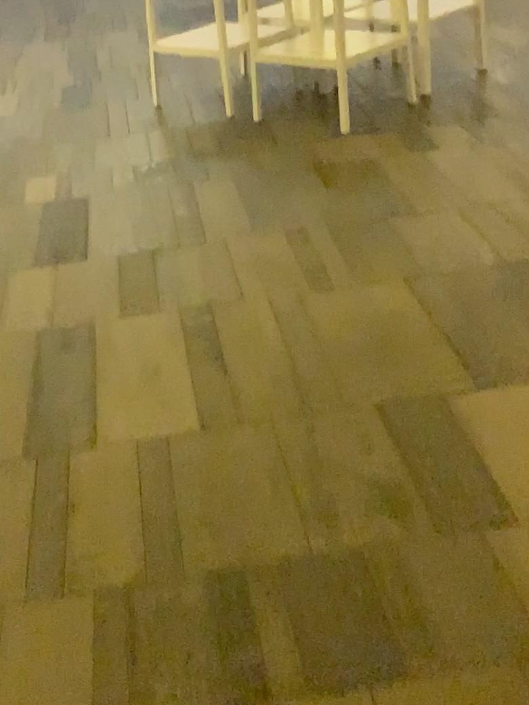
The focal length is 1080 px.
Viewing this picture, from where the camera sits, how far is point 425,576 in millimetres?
1818

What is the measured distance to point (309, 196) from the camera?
3.46m

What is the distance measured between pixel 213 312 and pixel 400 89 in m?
2.02

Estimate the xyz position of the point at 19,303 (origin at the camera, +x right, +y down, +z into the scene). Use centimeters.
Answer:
(-67, -14, 293)

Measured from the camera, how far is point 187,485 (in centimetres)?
210

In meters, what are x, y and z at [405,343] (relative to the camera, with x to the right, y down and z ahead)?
(0.33, -0.02, 2.54)

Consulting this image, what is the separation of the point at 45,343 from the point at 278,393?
669mm

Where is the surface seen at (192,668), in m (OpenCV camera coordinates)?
(-0.11, 0.47, 1.68)

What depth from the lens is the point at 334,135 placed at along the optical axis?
3997 millimetres

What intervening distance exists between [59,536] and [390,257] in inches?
53.6

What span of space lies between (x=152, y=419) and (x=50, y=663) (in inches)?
27.8

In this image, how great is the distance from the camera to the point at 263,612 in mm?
1775

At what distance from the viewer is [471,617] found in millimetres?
1726

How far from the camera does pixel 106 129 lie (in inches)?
170

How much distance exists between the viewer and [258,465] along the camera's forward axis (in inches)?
84.2

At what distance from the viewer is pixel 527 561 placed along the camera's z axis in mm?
1828
